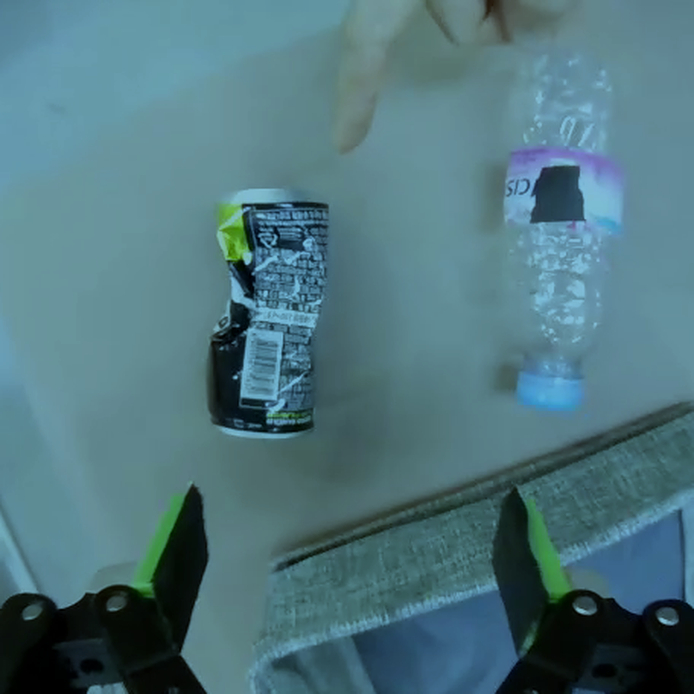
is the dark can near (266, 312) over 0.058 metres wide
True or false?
false
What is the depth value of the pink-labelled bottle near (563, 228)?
Roughly 0.214 metres from the viewpoint.
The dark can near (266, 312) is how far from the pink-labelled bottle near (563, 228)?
They're about 0.133 metres apart.
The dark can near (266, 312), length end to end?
Roughly 0.108 metres.
